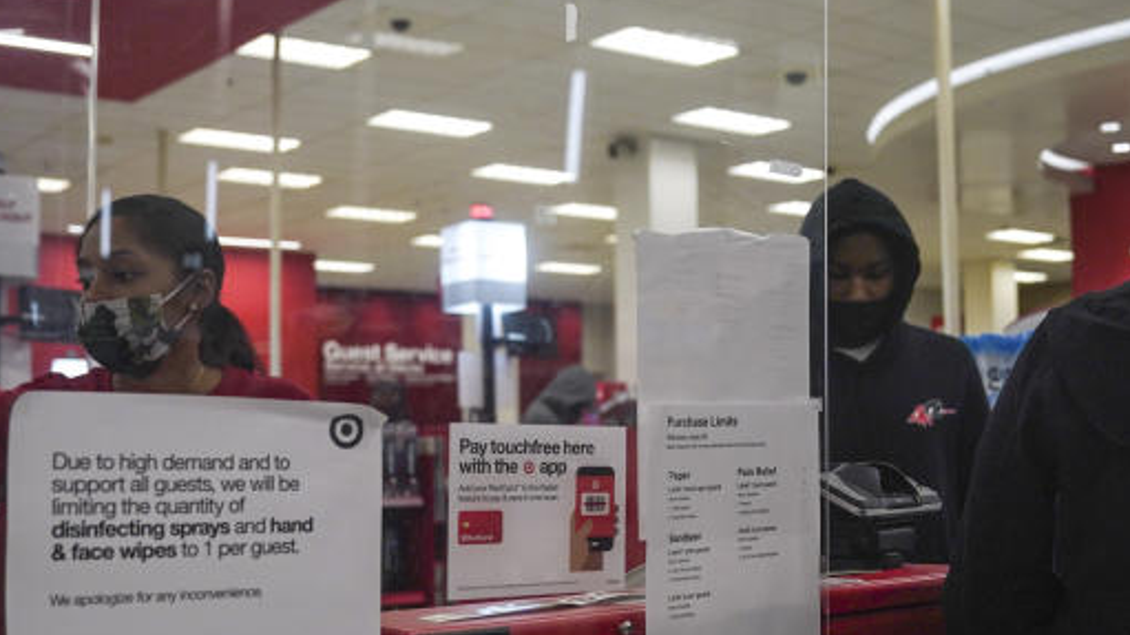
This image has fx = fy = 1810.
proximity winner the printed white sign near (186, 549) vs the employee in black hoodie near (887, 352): The printed white sign.
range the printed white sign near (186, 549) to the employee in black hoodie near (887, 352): 200.8 cm.
